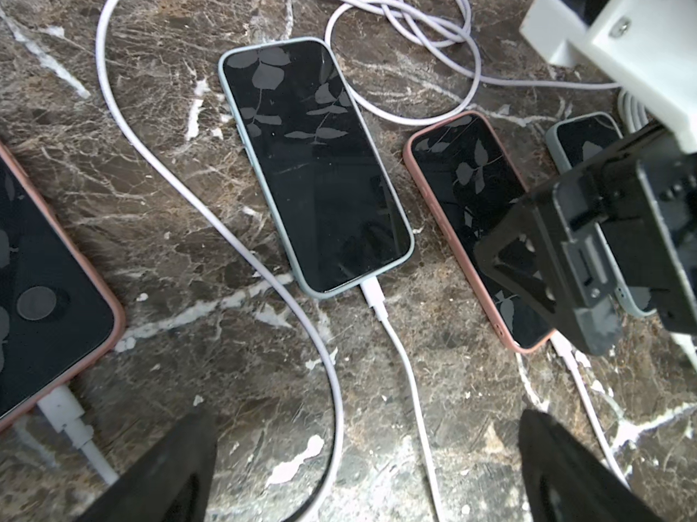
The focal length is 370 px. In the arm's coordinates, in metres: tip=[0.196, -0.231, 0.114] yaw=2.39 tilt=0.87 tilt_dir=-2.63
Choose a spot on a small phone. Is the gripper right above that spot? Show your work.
Small phone: pixel (337, 209)
Going straight down, the gripper lands at: (299, 395)
Offset right in the picture ≈ 0.015 m
Offset up in the picture ≈ 0.094 m
Picture right, in the arm's axes = (cos(yaw), sin(yaw)) = (cos(2.39), sin(2.39)) = (-0.731, 0.683)
Picture up, in the arm's axes = (-sin(yaw), cos(yaw)) = (-0.683, -0.731)
Move = offset right × picture right + offset up × picture up = 0.015 × (-0.731, 0.683) + 0.094 × (-0.683, -0.731) = (-0.075, -0.058) m
Target = tip + move = (0.196, -0.231) + (-0.075, -0.058) = (0.121, -0.289) m
Length of the move = √((-0.075)² + (-0.058)²) = 0.095 m
Lined up (within 0.02 m)? 0.095 ≥ 0.02, so no
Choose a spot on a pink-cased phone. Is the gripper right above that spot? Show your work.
Pink-cased phone: pixel (467, 266)
Going straight down, the gripper lands at: (299, 395)
Offset right in the picture ≈ 0.100 m
Offset up in the picture ≈ 0.069 m
Picture right, in the arm's axes = (cos(yaw), sin(yaw)) = (cos(2.39), sin(2.39)) = (-0.731, 0.683)
Picture up, in the arm's axes = (-sin(yaw), cos(yaw)) = (-0.683, -0.731)
Move = offset right × picture right + offset up × picture up = 0.100 × (-0.731, 0.683) + 0.069 × (-0.683, -0.731) = (-0.120, 0.018) m
Target = tip + move = (0.196, -0.231) + (-0.120, 0.018) = (0.076, -0.213) m
Length of the move = √((-0.120)² + 0.018²) = 0.121 m
Lined up (within 0.02 m)? 0.121 ≥ 0.02, so no
